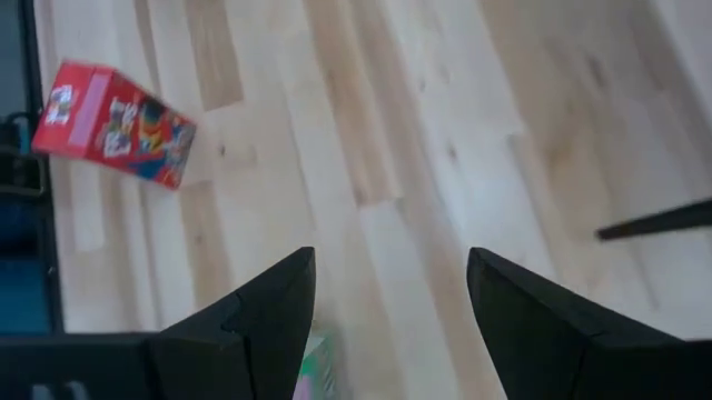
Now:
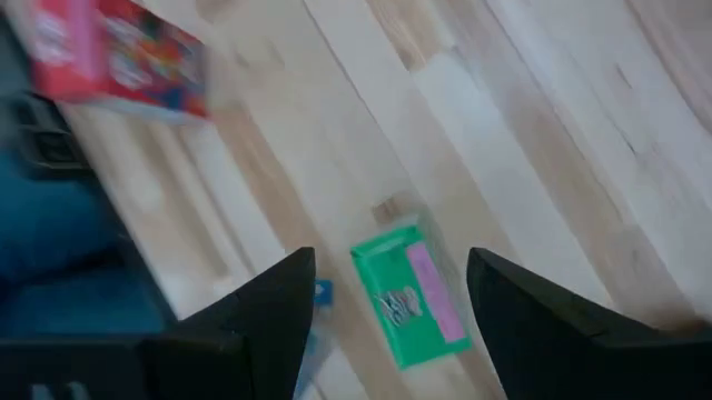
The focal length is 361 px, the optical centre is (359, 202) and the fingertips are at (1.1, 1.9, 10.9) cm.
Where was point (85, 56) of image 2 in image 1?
[84, 126]
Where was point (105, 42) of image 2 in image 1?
[106, 120]
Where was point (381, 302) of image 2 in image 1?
out of view
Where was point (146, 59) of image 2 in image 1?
[137, 136]
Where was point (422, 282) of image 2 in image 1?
out of view
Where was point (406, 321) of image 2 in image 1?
out of view
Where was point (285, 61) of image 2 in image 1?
[259, 163]
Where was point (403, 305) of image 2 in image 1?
out of view
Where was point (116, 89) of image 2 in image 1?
[98, 156]
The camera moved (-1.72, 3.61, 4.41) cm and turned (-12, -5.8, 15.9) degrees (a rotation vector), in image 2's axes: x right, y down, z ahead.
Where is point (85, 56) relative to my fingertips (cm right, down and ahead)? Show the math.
Same point in image 1: (84, 126)
Lens distortion: small
With the camera's turn undone = (84, 126) rotated by (12, 5.8, -15.9) degrees = (107, 126)
Disparity in y = 126 − 56 = 70 px
Pixels from centre = 126 − 202 = -76 px
Depth = (focal length × move down − pixels from centre × move ahead) ÷ disparity = (361 × 3.61 − (-76) × 4.41) ÷ 70 = (1303.21 − (-335.16)) ÷ 70 = 1638.37 ÷ 70 = 23.4 cm
Right of the camera ≈ -18.1 cm
Down from the camera ≈ -9.7 cm
Offset = (right, down, depth) − fingertips = (-18.1, -9.7, 23.4) − (1.1, 1.9, 10.9) = (-19.2, -11.6, 12.5) cm
Between the fingers? no
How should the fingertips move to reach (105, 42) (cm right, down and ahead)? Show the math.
Same point in image 1: (106, 120)
Lens distortion: small
With the camera's turn undone = (106, 120) rotated by (12, 5.8, -15.9) degrees = (124, 114)
Disparity in y = 114 − 42 = 72 px
Pixels from centre = 114 − 202 = -88 px
Depth = (focal length × move down − pixels from centre × move ahead) ÷ disparity = (361 × 3.61 − (-88) × 4.41) ÷ 72 = (1303.21 − (-388.08)) ÷ 72 = 1691.29 ÷ 72 = 23.5 cm
Right of the camera ≈ -16.8 cm
Down from the camera ≈ -10.6 cm
Offset = (right, down, depth) − fingertips = (-16.8, -10.6, 23.5) − (1.1, 1.9, 10.9) = (-17.9, -12.5, 12.6) cm
Between the fingers? no
